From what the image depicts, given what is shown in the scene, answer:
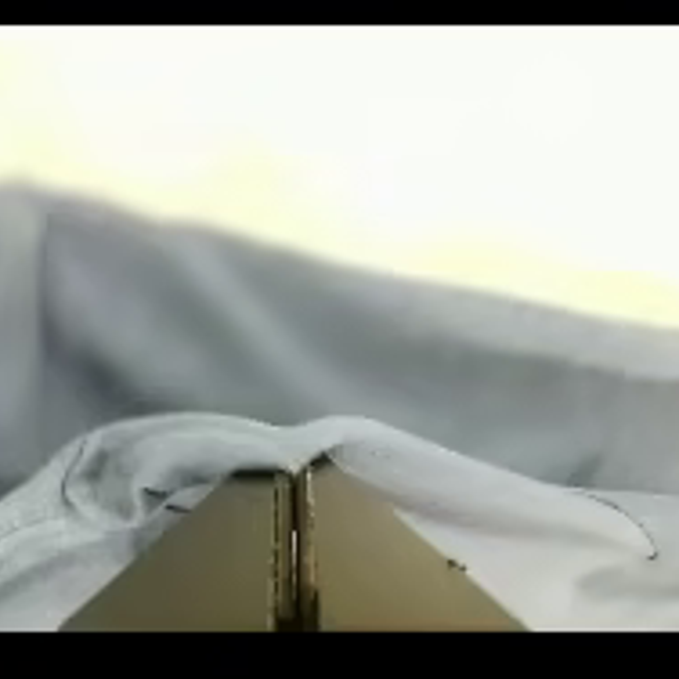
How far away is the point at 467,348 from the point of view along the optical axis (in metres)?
0.279

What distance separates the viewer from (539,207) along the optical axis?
28.1 cm

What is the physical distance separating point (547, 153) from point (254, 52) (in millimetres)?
107

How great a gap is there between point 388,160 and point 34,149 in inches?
3.84

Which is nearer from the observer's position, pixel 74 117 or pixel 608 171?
pixel 74 117

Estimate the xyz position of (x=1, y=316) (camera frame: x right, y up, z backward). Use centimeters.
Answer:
(-7.8, 0.5, -19.8)

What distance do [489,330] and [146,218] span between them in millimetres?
122

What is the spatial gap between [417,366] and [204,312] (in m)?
0.076

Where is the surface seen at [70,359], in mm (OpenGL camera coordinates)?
(-66, -5, -211)

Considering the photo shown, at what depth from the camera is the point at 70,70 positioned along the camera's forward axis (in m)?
0.192

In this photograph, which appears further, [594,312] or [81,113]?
[594,312]

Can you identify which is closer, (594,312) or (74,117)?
(74,117)

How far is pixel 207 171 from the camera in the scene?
21.7 cm

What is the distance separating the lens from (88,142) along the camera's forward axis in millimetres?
199

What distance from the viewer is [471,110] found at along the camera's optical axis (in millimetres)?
255

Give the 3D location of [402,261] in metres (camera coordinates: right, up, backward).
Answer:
(0.019, 0.023, -0.257)

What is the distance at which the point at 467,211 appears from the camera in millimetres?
266

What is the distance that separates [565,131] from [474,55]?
0.045 metres

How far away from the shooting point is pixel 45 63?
189 millimetres

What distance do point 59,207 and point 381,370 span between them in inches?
4.26

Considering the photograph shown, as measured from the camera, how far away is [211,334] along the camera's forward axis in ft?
0.746
